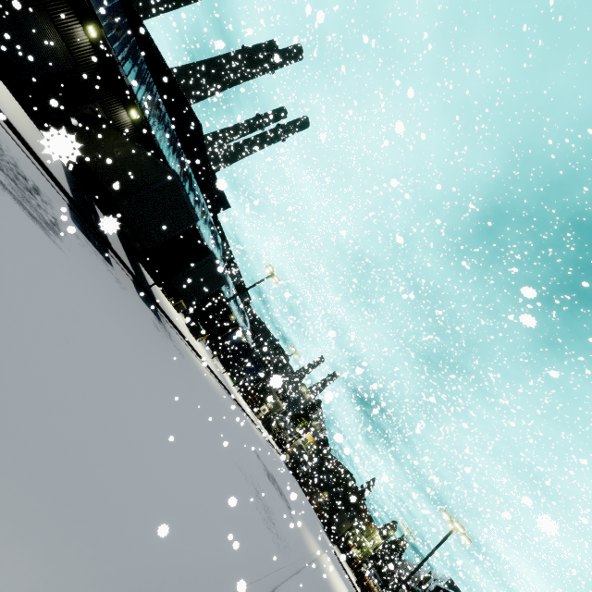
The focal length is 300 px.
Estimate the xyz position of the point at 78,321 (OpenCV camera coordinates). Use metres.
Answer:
(-5.05, 0.59, 6.87)

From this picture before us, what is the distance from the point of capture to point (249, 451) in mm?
20547

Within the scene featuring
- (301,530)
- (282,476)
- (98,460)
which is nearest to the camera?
(98,460)

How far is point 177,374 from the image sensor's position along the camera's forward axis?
1349 cm

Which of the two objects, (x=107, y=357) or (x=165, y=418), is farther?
(x=165, y=418)

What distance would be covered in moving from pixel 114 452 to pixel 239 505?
722 cm

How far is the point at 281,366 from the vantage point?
5819 centimetres

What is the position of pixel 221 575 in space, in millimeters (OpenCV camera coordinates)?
(-1556, 5845, 6184)

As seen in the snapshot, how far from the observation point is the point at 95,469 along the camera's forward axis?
14.5 feet

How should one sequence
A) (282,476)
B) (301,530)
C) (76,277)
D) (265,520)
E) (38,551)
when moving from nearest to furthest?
(38,551) → (76,277) → (265,520) → (301,530) → (282,476)

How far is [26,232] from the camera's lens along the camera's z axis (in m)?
7.05

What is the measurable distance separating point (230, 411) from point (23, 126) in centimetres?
2115

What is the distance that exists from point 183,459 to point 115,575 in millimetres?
4611

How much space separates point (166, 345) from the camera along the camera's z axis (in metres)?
15.1

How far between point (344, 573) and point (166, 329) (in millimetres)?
38783

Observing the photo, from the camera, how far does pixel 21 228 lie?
6.93 metres

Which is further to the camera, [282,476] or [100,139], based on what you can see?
[282,476]

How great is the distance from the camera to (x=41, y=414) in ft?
13.1

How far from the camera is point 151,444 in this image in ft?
22.0

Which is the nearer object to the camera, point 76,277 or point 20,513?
point 20,513

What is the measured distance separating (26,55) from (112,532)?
2796 cm

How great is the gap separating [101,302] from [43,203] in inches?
153

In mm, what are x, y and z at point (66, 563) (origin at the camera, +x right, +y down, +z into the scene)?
(-2409, 2806, 3102)
